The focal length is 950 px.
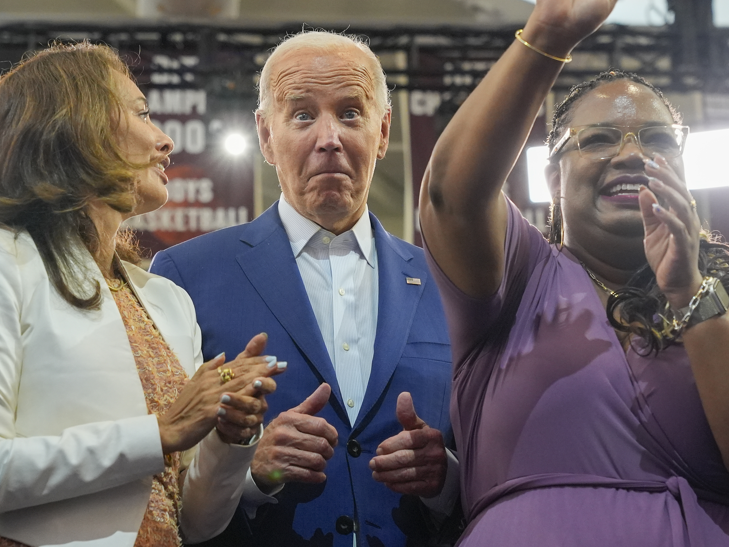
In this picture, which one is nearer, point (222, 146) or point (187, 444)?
point (187, 444)

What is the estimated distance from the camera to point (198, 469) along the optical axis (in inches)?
66.8

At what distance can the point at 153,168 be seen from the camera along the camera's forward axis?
2.07 m

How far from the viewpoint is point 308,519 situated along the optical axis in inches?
75.6

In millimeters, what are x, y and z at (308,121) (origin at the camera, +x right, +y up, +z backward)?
(-140, 377, -2363)

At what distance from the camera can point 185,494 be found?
173 cm

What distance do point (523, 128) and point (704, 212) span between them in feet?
21.1

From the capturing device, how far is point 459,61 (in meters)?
7.01

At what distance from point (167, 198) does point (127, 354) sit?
65 cm

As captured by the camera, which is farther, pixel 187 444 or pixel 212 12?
pixel 212 12

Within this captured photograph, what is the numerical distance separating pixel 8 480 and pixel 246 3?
321 inches

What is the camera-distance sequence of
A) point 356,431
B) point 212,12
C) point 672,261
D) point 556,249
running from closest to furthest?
1. point 672,261
2. point 556,249
3. point 356,431
4. point 212,12

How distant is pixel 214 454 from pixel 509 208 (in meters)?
0.66

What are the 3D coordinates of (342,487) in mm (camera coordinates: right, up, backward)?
(-45, -437, -1947)

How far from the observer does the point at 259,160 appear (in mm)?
7603

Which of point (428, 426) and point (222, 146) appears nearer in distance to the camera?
point (428, 426)

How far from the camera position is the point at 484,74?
723 centimetres

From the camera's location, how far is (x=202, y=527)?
5.64 ft

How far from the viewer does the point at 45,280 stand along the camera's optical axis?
1617mm

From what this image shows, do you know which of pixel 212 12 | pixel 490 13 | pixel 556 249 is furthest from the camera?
pixel 490 13

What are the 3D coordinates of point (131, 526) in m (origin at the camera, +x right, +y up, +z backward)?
(-0.37, -0.40, -1.51)

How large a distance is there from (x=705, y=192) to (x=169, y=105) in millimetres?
4074

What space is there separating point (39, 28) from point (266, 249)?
16.6ft
